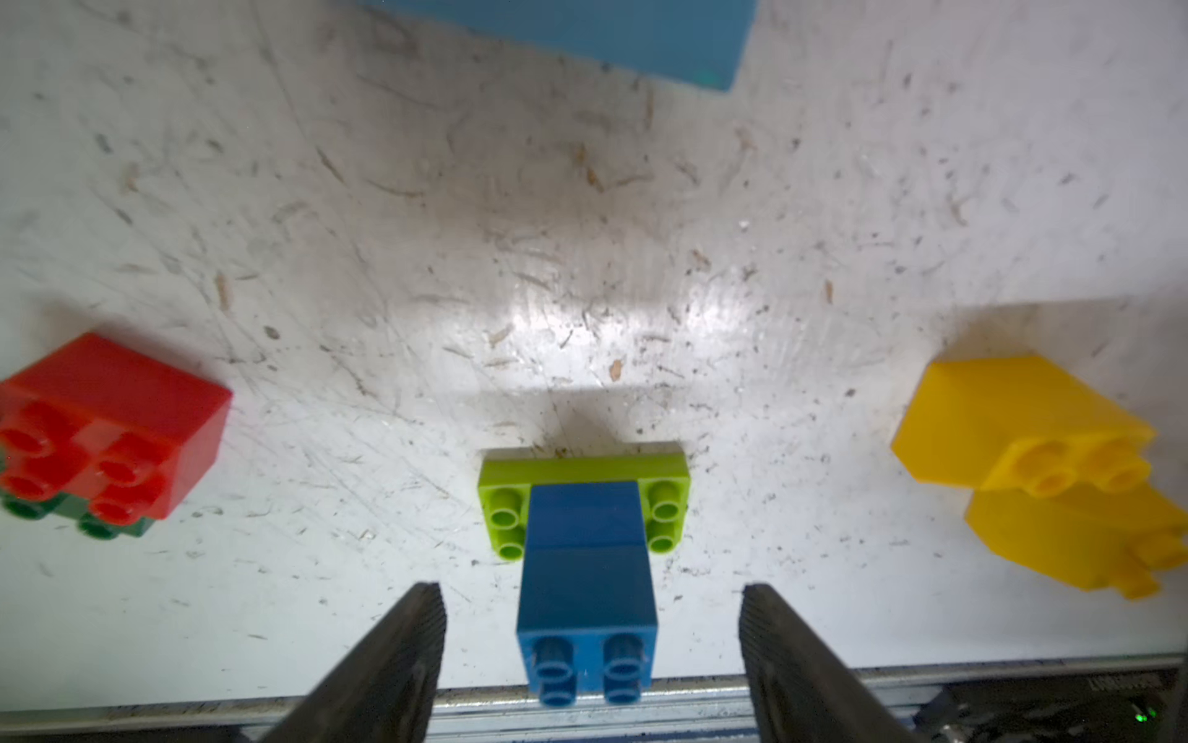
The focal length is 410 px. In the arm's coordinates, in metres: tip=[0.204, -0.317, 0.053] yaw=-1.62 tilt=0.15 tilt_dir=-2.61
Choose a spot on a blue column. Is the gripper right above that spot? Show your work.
Blue column: pixel (587, 566)
Spot straight below the gripper: (592, 605)
Offset right in the picture ≈ 0.000 m
Offset up in the picture ≈ 0.003 m
Picture right, in the arm's axes = (cos(yaw), sin(yaw)) = (cos(-1.62), sin(-1.62)) = (-0.049, -0.999)
Picture up, in the arm's axes = (-sin(yaw), cos(yaw)) = (0.999, -0.049)
Move = offset right × picture right + offset up × picture up = 0.000 × (-0.049, -0.999) + 0.003 × (0.999, -0.049) = (0.003, 0.000) m
Target = tip + move = (0.204, -0.317) + (0.003, 0.000) = (0.207, -0.317) m
Length of the move = √(0.003² + 0.000²) = 0.003 m
Lined up (within 0.02 m)? 0.003 < 0.02, so yes
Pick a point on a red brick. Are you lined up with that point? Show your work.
Red brick: pixel (116, 411)
Spot straight below the gripper: (592, 605)
Offset right in the picture ≈ -0.104 m
Offset up in the picture ≈ 0.037 m
Picture right, in the arm's axes = (cos(yaw), sin(yaw)) = (cos(-1.62), sin(-1.62)) = (-0.049, -0.999)
Picture up, in the arm's axes = (-sin(yaw), cos(yaw)) = (0.999, -0.049)
Move = offset right × picture right + offset up × picture up = -0.104 × (-0.049, -0.999) + 0.037 × (0.999, -0.049) = (0.042, 0.102) m
Target = tip + move = (0.204, -0.317) + (0.042, 0.102) = (0.246, -0.215) m
Length of the move = √(0.042² + 0.102²) = 0.110 m
Lined up (within 0.02 m)? 0.110 ≥ 0.02, so no
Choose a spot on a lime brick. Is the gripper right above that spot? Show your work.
Lime brick: pixel (665, 509)
Spot straight below the gripper: (592, 605)
Offset right in the picture ≈ 0.024 m
Offset up in the picture ≈ -0.008 m (as if seen from straight overhead; perspective puts the point's pixel above the landing spot)
Picture right, in the arm's axes = (cos(yaw), sin(yaw)) = (cos(-1.62), sin(-1.62)) = (-0.049, -0.999)
Picture up, in the arm's axes = (-sin(yaw), cos(yaw)) = (0.999, -0.049)
Move = offset right × picture right + offset up × picture up = 0.024 × (-0.049, -0.999) + (-0.008) × (0.999, -0.049) = (-0.009, -0.024) m
Target = tip + move = (0.204, -0.317) + (-0.009, -0.024) = (0.195, -0.341) m
Length of the move = √((-0.009)² + (-0.024)²) = 0.026 m
Lined up (within 0.02 m)? 0.026 ≥ 0.02, so no
